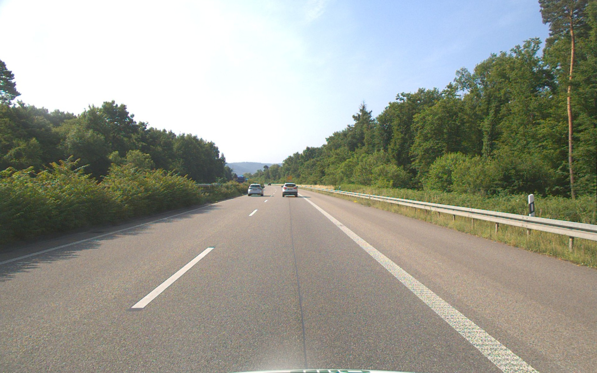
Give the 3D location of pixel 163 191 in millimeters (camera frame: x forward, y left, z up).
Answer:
(25231, 7056, -408)

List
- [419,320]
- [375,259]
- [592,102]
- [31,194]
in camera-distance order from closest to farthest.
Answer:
[419,320] → [375,259] → [31,194] → [592,102]

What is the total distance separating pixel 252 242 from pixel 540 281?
7340 mm

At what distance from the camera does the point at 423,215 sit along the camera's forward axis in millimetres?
22492

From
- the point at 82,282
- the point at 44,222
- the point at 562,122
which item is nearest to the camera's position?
the point at 82,282

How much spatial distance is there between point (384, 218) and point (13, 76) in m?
75.1

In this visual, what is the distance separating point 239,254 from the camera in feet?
36.4

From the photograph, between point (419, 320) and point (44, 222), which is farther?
point (44, 222)

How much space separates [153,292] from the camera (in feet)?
22.9

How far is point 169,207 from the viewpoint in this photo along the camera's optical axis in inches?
1054

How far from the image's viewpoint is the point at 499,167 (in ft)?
133

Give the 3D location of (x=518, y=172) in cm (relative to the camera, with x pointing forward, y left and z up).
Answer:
(3977, -1704, 80)

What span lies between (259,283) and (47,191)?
28.7 feet

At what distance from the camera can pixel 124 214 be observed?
19109mm

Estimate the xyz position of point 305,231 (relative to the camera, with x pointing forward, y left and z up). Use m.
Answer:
(16.37, -0.06, -1.48)

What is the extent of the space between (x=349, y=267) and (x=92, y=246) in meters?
6.66

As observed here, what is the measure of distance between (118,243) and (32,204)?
7.12ft

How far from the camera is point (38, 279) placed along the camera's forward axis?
26.2 feet

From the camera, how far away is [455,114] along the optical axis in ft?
224

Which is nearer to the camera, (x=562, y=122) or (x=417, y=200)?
(x=417, y=200)

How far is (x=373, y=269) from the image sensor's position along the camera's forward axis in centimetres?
902

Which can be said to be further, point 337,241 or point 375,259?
point 337,241

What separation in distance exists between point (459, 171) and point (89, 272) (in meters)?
38.6
